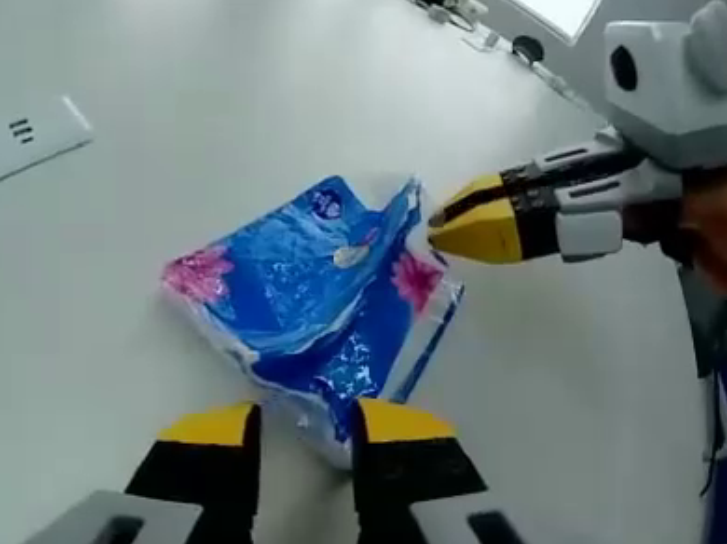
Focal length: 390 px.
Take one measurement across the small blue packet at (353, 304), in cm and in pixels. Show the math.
Real size ≈ 11.1 cm
Opposite edges: (269, 213), (421, 378)
Size in the image = √((421 - 269)² + (378 - 213)²) = 224 px
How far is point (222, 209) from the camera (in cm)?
20.1
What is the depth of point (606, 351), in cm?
23.4
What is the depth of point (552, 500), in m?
0.14
